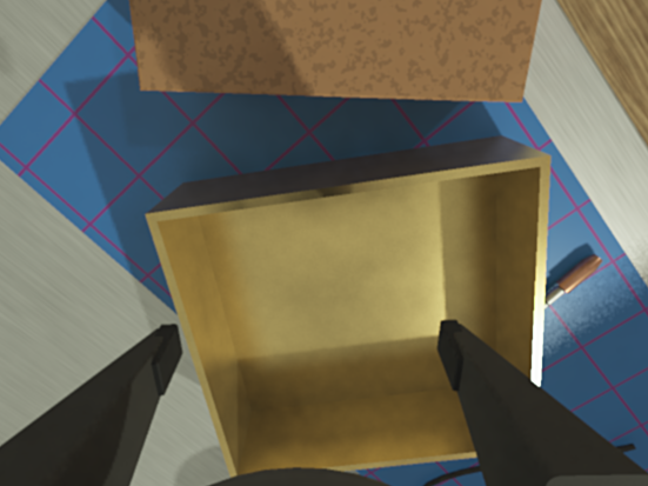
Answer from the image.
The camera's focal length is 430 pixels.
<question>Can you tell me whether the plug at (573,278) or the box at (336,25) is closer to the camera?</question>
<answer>The box.</answer>
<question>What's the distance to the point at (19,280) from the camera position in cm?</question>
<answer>27.9 centimetres.</answer>
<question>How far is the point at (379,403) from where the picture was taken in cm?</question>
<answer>30.3 centimetres.</answer>
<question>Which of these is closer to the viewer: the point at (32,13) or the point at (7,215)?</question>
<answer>The point at (32,13).</answer>
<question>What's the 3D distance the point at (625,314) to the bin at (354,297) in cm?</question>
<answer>18.0 centimetres.</answer>
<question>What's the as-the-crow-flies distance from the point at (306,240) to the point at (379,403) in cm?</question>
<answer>13.0 centimetres.</answer>
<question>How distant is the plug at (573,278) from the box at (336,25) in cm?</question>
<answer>20.9 centimetres.</answer>
